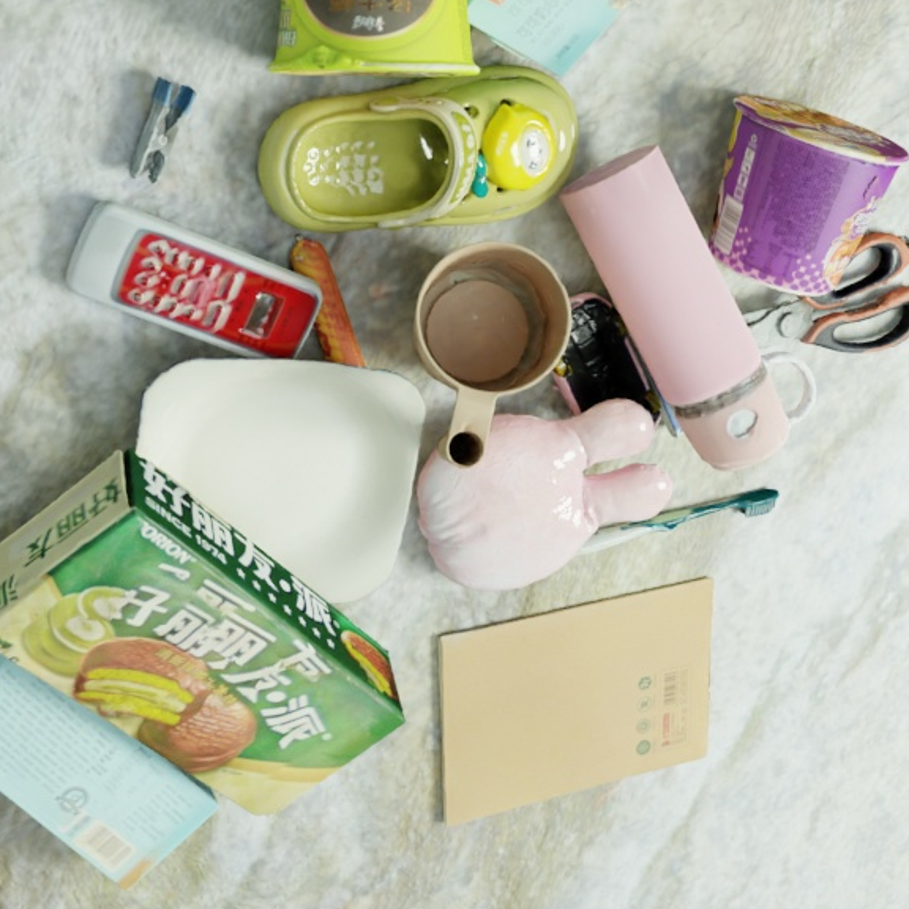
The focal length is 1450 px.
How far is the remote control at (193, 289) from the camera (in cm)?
79.8
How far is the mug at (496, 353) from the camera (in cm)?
82.3
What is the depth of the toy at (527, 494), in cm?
90.5
